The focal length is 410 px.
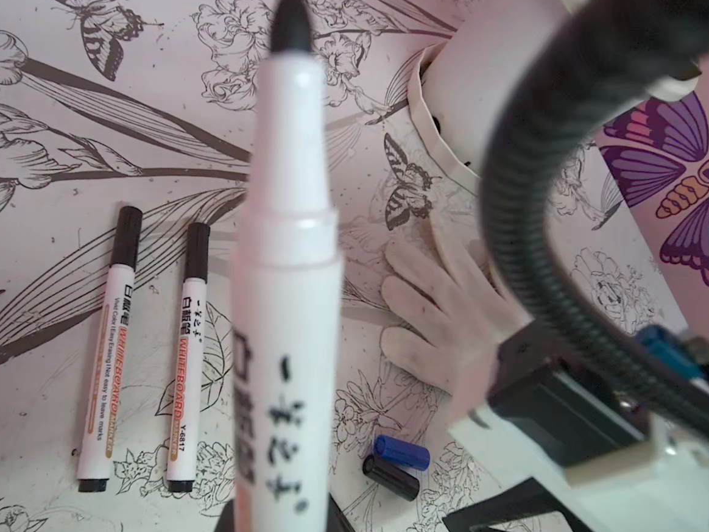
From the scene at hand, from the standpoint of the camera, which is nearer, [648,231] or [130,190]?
[130,190]

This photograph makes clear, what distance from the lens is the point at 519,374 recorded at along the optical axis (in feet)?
0.413

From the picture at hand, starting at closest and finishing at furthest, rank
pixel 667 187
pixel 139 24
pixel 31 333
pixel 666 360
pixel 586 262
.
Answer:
pixel 666 360
pixel 31 333
pixel 139 24
pixel 586 262
pixel 667 187

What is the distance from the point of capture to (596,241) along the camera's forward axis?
1.673ft

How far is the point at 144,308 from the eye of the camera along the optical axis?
21.0 centimetres

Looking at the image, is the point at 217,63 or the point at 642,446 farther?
the point at 217,63

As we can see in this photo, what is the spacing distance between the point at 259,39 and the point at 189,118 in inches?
4.18

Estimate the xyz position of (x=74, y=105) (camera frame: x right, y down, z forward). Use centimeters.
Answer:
(-16.9, -9.1, 22.6)

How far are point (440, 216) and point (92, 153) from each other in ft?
0.881

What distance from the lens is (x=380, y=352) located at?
0.290 meters

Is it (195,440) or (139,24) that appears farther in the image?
(139,24)

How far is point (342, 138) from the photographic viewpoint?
34.6cm

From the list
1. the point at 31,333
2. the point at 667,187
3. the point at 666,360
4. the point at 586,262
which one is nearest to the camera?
the point at 666,360

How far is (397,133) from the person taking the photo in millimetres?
388

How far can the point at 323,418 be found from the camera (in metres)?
0.049

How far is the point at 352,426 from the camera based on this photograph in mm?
258

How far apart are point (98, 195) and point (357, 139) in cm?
21.1

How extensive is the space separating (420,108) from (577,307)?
333 millimetres

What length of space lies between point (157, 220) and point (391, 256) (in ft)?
0.568

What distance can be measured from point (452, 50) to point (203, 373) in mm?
332

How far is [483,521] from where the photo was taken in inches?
8.17

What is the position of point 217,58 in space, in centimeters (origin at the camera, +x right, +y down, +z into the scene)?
(-10.4, -14.5, 30.2)

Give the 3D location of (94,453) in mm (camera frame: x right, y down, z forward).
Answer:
(-118, 79, 163)
